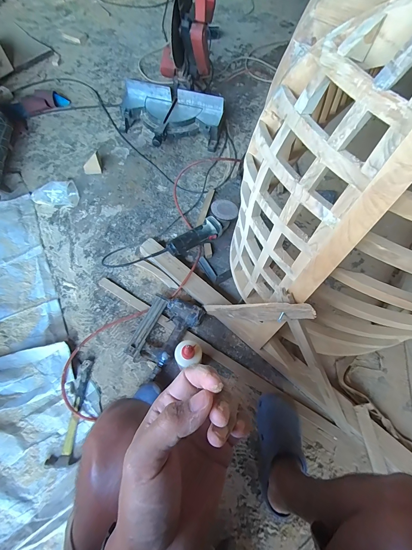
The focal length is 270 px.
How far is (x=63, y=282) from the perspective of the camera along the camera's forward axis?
34.51 inches

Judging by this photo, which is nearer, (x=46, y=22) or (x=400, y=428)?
(x=400, y=428)

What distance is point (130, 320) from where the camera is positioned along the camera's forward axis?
831 millimetres

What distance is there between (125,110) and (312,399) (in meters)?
1.286

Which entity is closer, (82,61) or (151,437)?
(151,437)

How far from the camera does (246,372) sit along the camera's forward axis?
2.555 feet

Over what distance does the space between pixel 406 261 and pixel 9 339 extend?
0.983m

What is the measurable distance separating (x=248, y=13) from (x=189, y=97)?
1059 mm

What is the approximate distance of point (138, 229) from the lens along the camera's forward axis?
3.257ft

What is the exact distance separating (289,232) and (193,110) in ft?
3.046

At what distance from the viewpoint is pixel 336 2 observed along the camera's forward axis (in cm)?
39.2

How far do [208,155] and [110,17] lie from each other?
1.146m

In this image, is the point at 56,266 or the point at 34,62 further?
the point at 34,62

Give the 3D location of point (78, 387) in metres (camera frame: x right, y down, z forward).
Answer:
(-0.352, 0.309, 0.736)

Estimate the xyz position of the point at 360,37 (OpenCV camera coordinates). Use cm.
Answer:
(19.0, -29.2, 32.7)

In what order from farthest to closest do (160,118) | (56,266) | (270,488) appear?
(160,118), (56,266), (270,488)

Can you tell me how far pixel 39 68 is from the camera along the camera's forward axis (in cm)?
130.6

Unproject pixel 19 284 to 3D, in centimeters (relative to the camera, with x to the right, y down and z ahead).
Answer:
(-61.2, 3.2, 87.3)

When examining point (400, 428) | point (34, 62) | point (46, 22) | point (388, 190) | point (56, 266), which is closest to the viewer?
point (388, 190)

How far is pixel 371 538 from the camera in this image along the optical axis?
27.4 centimetres

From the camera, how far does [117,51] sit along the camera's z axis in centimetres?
143.4

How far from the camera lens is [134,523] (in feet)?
0.544

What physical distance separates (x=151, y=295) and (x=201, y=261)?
0.206 meters
